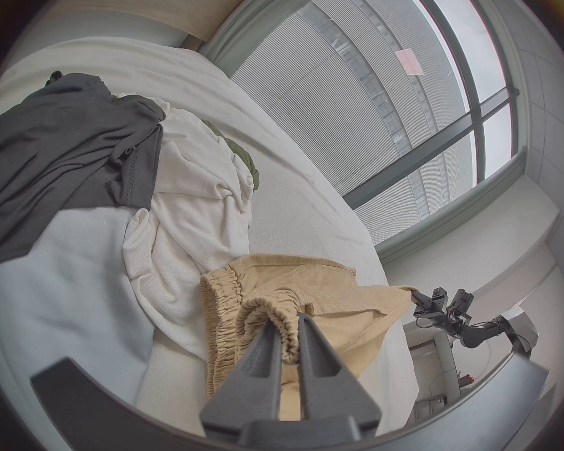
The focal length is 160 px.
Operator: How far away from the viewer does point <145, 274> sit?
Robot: 3.6 inches from the camera.
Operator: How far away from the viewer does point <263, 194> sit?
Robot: 12.6 inches from the camera.
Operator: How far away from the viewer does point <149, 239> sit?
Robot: 4.0 inches from the camera.
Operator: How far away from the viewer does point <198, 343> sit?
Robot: 4.2 inches from the camera.
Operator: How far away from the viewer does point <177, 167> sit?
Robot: 5.0 inches from the camera.
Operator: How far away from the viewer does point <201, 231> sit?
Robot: 5.3 inches from the camera.
